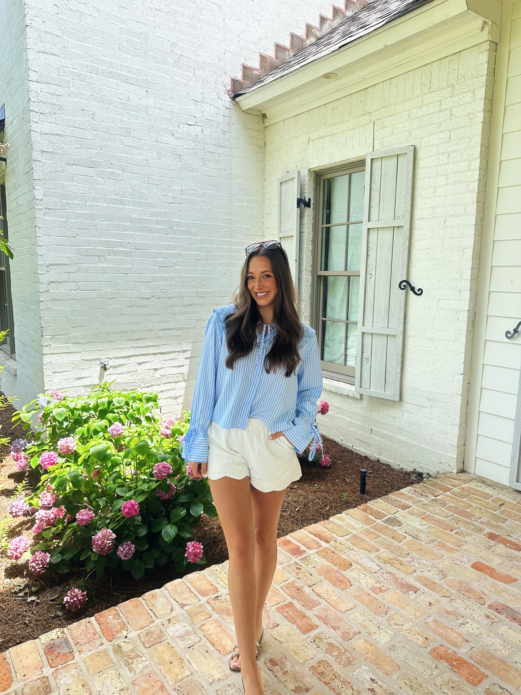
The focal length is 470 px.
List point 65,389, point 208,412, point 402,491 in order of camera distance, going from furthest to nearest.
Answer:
1. point 65,389
2. point 402,491
3. point 208,412

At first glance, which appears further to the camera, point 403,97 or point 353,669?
point 403,97

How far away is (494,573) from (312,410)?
1.46m

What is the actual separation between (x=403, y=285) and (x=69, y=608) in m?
3.10

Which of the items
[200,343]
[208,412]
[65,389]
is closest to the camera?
[208,412]

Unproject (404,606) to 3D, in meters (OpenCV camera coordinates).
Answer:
(0.65, 1.18, 2.14)

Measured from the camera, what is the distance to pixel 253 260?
169 cm

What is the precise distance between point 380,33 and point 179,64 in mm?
2040

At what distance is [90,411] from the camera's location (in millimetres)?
3238

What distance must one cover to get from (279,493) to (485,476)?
241 cm

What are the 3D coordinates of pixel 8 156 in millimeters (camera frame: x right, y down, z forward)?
(-2504, -1898, 4688)

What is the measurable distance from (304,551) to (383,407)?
182 centimetres

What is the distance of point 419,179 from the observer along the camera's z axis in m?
3.62

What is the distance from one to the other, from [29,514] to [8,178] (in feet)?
11.3

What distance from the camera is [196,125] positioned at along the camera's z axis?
4.73 m

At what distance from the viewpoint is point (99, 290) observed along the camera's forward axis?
14.3 ft

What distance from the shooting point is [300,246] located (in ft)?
15.7

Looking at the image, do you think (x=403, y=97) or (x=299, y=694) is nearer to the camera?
(x=299, y=694)

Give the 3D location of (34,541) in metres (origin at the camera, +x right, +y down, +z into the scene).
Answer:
(-1.43, 1.22, 2.96)

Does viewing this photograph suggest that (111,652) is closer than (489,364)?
Yes

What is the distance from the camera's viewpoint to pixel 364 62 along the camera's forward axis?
379 centimetres

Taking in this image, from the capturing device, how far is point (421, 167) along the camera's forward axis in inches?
141

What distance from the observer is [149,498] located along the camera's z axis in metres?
2.57
